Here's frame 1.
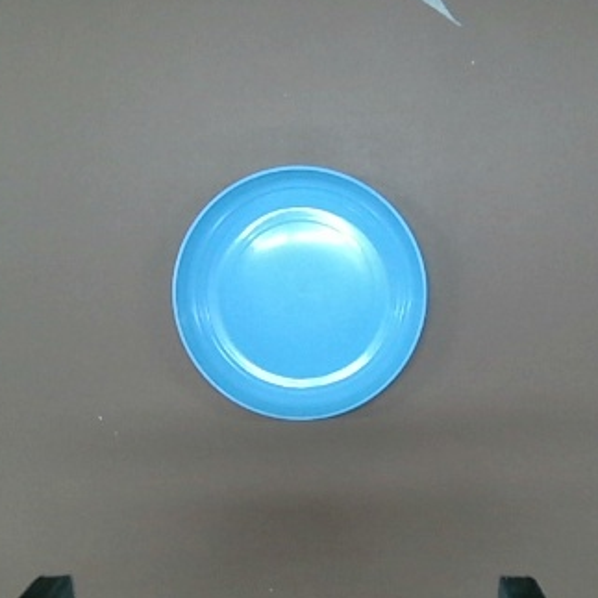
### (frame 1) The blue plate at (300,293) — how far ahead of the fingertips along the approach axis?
0.418 m

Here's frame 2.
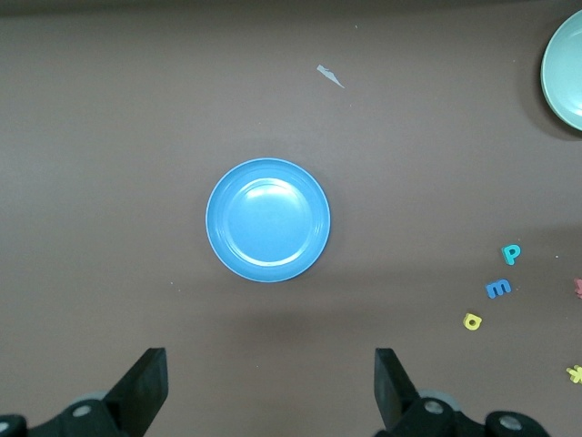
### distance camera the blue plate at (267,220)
0.577 m

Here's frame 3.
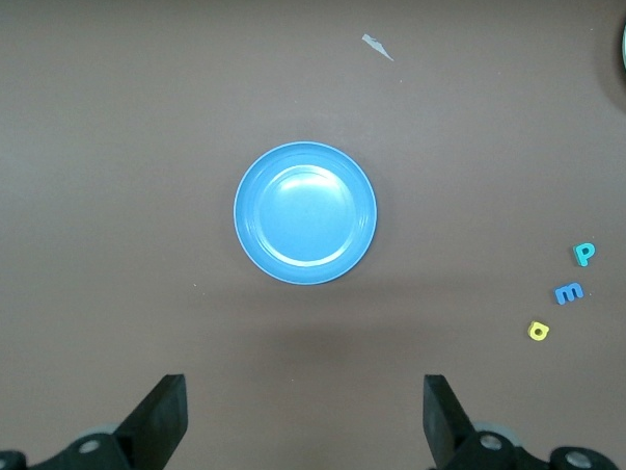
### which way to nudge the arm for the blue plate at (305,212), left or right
left

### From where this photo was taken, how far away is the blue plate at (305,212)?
0.574 m

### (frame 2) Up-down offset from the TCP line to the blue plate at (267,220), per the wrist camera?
0.029 m up

